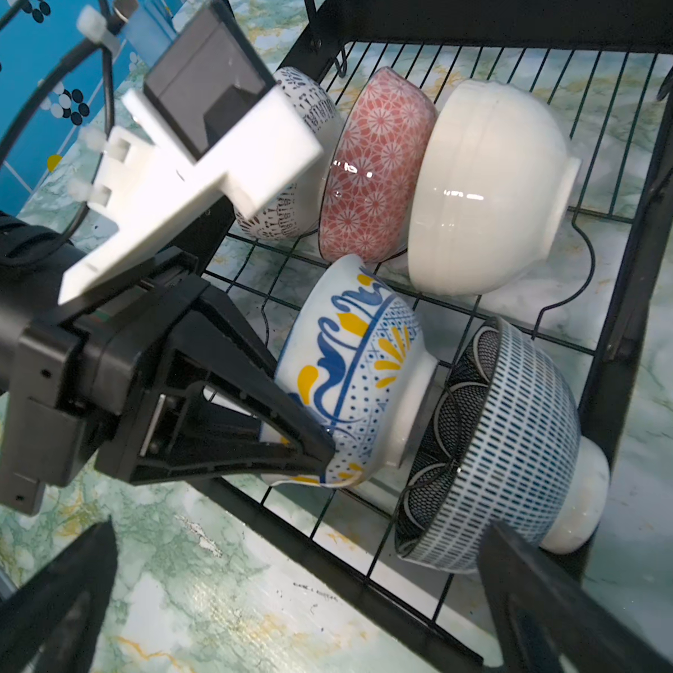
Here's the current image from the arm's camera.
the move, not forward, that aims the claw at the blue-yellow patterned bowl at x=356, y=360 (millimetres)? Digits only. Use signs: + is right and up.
(28, 8)
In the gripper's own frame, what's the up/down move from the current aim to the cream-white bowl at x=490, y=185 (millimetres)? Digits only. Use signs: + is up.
64
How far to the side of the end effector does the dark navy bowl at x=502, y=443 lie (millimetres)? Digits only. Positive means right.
76
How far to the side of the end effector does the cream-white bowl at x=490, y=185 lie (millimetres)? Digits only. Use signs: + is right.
97
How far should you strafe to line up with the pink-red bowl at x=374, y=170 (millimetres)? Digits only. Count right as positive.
46
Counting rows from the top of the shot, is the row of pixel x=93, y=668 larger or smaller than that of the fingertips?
larger
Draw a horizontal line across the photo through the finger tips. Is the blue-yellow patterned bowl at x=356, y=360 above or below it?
above
